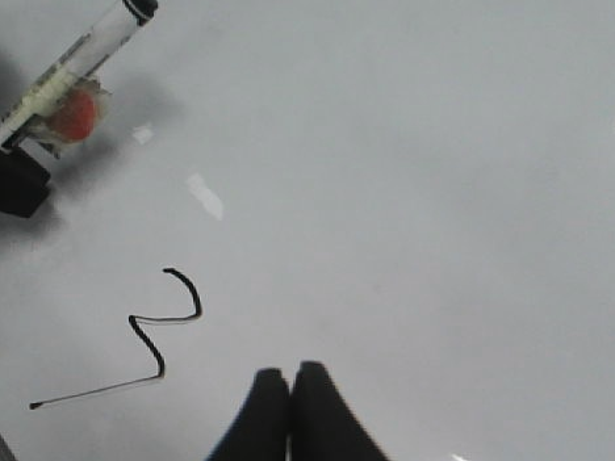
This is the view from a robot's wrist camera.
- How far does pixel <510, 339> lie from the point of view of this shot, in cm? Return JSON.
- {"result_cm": 27.7}
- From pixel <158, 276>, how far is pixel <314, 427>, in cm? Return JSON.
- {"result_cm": 26.3}
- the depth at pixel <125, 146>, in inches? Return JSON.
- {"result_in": 14.3}
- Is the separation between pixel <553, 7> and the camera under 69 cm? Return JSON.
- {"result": true}
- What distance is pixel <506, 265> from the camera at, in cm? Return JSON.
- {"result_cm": 28.3}
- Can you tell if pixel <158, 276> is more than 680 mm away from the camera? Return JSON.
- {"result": false}
